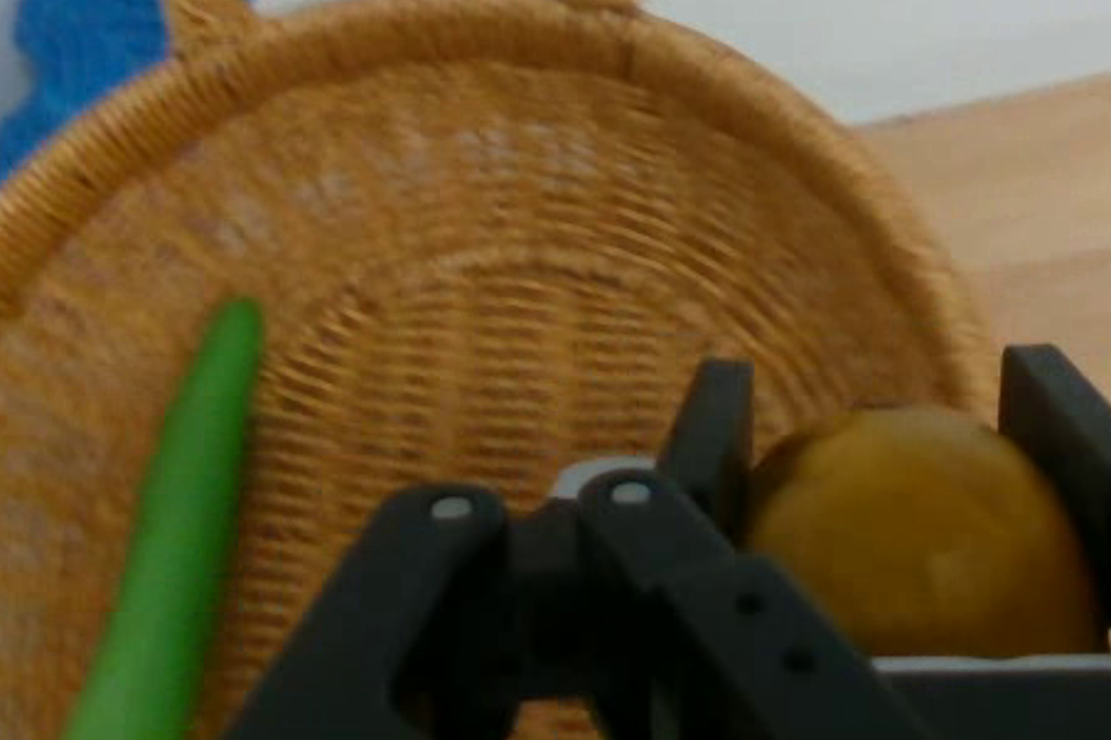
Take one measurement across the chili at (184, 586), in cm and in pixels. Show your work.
Real span ≈ 2.4 cm
Edges: (127, 569), (223, 599)
Span in pixels = √((223 - 127)² + (599 - 569)²) = 101 px
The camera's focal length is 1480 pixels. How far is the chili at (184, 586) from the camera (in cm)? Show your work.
Distance from the camera = focal length × real span / span in pixels = 1480 × 2.4 / 101 = 35.2 cm
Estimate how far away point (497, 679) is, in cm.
14.4
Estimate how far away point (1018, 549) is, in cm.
15.7
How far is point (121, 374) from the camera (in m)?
0.380
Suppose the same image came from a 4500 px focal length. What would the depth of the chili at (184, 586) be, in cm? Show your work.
Distance from the camera = focal length × real span / span in pixels = 4500 × 2.4 / 101 = 106.9 cm
